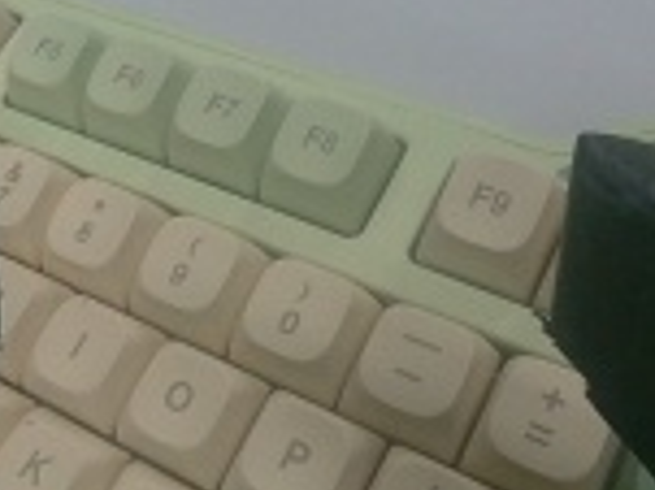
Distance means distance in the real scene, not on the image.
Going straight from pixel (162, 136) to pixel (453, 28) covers 8 cm.
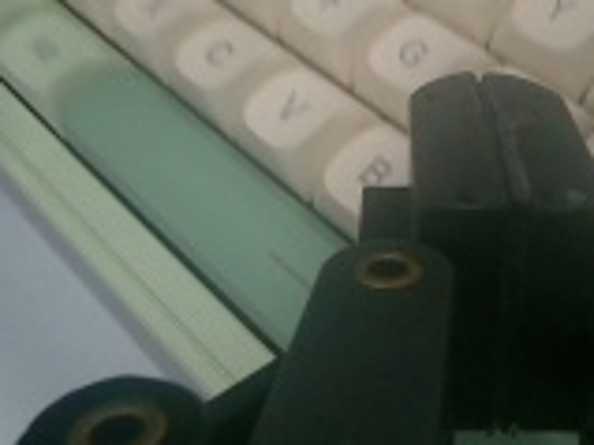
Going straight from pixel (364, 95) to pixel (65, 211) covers 5 cm.
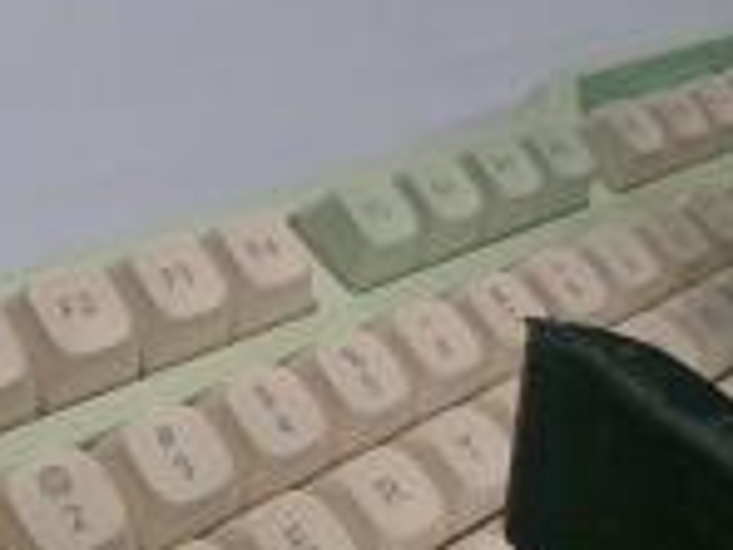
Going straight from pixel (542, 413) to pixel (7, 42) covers 21 cm.
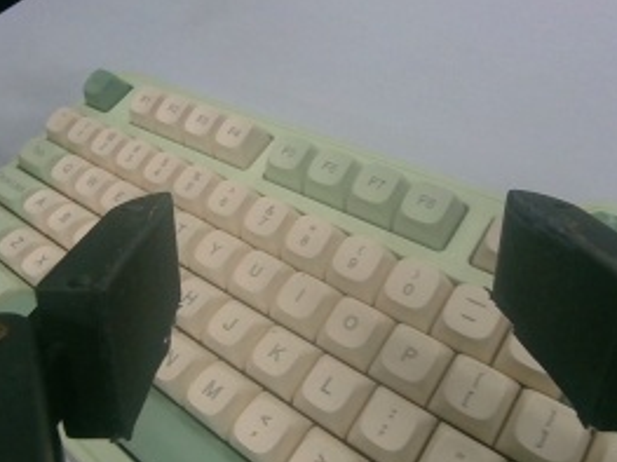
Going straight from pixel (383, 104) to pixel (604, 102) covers 10 cm.
